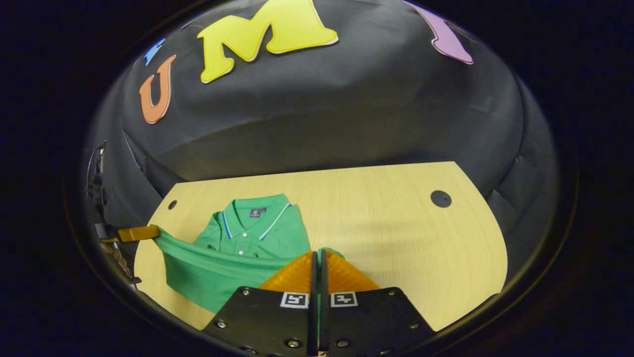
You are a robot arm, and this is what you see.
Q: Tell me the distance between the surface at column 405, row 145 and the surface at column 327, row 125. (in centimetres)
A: 21.7
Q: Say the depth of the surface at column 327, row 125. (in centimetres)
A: 34.5
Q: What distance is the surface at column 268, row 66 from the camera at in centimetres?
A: 24.3
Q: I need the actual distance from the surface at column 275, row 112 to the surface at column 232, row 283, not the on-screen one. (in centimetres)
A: 41.2
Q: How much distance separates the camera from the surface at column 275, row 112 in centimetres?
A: 32.6
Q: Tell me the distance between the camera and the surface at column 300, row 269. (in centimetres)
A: 10.0
